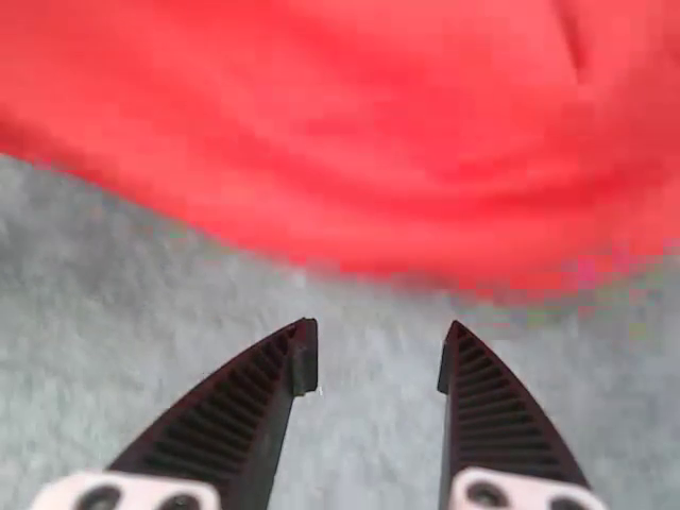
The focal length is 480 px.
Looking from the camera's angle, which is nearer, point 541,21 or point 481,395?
point 481,395

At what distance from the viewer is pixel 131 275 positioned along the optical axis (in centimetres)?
16.5

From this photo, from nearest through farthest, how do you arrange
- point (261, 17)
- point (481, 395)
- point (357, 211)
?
1. point (481, 395)
2. point (261, 17)
3. point (357, 211)

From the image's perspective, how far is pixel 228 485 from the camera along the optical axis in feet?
0.256

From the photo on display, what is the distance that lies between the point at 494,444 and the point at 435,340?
88 mm

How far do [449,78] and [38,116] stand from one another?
12.4 centimetres

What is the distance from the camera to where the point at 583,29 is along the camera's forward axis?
0.450 ft

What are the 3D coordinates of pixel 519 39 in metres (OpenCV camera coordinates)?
(0.049, -0.062, 0.138)

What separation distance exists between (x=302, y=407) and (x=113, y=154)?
11.1cm

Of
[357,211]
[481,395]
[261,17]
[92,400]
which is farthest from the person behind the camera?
[92,400]

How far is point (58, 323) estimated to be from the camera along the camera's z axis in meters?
0.171

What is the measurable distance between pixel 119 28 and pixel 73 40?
1.4cm

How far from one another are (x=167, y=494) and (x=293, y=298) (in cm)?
10.0

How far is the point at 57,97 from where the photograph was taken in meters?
0.143

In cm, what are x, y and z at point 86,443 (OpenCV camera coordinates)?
(-10.5, 7.5, 19.1)

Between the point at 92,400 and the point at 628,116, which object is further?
the point at 92,400

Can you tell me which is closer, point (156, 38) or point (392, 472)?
point (156, 38)

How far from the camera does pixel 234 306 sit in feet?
0.553

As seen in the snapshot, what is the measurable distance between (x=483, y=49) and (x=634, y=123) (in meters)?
0.052

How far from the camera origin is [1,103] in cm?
14.3

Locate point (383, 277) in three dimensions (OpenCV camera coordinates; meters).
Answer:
(0.011, 0.008, 0.164)

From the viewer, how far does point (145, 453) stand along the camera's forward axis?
0.264ft

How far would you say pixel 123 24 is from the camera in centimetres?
13.6
